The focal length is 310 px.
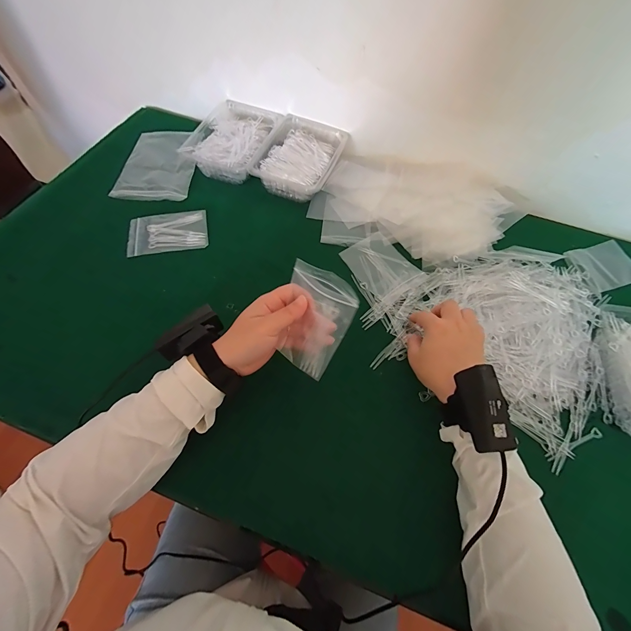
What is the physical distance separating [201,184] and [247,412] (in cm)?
40.8

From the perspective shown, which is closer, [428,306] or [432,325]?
[432,325]

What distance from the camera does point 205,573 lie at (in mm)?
445

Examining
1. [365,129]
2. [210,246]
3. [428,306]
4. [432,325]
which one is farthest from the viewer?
[365,129]

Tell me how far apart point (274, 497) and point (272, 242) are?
1.303ft

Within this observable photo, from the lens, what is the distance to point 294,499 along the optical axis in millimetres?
467

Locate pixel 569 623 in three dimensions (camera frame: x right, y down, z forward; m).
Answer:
(0.188, 0.228, 0.226)

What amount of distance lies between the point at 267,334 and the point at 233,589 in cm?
34.8

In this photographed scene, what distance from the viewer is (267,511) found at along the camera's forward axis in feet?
1.518

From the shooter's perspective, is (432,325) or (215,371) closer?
(432,325)

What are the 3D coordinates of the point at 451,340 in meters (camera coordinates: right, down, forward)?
(0.150, 0.028, 0.339)

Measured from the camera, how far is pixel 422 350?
0.353 meters

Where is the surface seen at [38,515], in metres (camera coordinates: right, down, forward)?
(-0.230, 0.166, 0.254)

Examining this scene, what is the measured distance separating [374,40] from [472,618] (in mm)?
729

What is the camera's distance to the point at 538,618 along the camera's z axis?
0.773ft

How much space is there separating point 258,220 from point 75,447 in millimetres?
386

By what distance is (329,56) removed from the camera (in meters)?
0.485

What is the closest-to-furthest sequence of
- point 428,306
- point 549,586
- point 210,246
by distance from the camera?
point 549,586 < point 428,306 < point 210,246

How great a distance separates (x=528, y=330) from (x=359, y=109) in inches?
18.05

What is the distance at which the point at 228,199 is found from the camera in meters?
0.538

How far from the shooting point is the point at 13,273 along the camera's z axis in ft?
1.447

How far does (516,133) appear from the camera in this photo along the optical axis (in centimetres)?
52.2

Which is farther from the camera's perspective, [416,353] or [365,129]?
[365,129]
